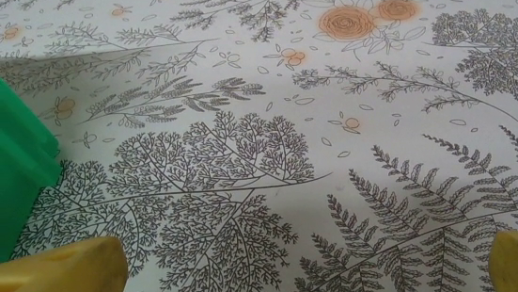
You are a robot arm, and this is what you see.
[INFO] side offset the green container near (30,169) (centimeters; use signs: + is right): -13
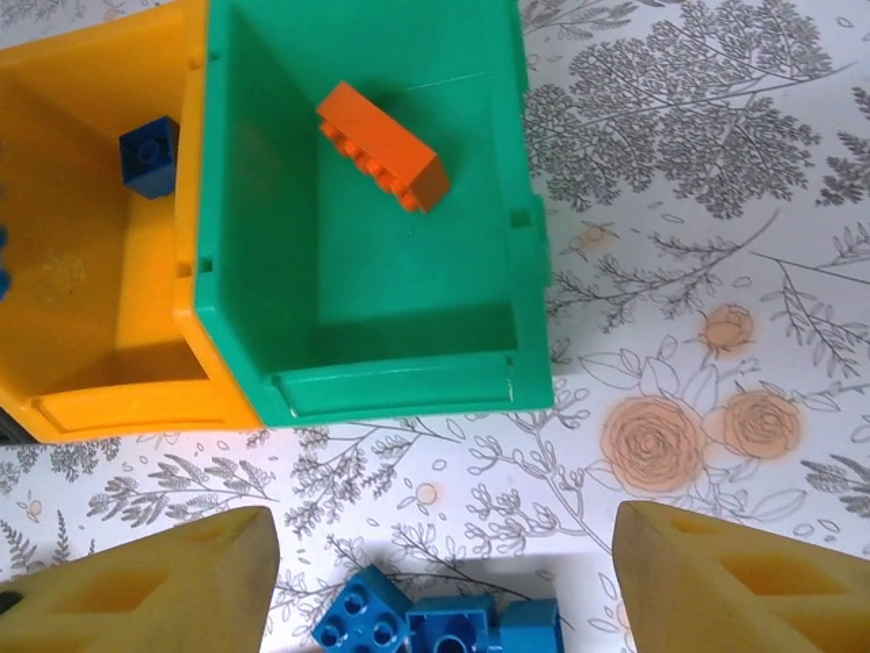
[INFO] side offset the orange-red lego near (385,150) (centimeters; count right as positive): -2
